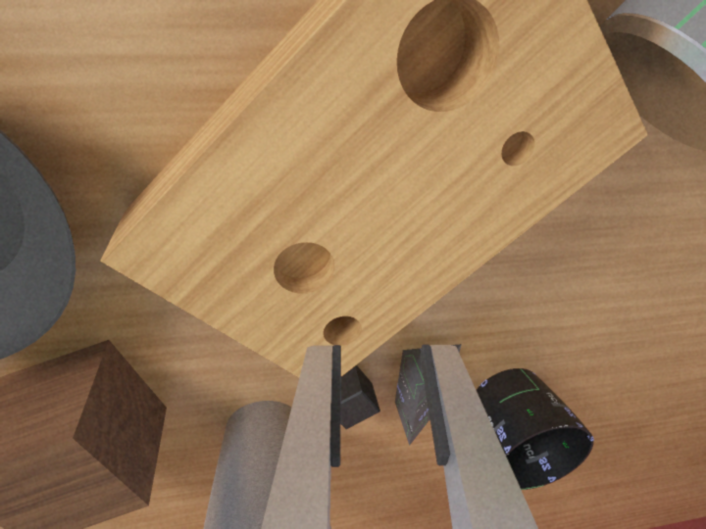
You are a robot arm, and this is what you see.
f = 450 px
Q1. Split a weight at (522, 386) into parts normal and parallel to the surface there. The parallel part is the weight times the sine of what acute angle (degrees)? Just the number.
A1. 81

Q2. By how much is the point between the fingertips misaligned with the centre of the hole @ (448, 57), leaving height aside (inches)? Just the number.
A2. 2.9

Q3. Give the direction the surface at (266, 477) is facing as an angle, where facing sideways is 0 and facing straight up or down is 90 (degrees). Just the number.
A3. 7

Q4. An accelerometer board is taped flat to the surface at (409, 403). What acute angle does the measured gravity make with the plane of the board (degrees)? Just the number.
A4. 0

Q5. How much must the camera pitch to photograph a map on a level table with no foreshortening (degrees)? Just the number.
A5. 35

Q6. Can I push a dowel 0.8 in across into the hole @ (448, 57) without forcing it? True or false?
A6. true

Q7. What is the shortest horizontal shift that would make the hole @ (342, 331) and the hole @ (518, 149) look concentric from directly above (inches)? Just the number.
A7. 4.3

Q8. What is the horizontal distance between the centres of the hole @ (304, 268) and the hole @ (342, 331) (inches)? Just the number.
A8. 1.6

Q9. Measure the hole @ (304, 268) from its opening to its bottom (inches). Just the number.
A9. 0.5

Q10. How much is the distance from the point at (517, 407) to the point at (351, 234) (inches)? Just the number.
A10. 7.2

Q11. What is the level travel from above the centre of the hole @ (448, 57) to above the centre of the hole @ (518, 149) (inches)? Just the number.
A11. 1.9

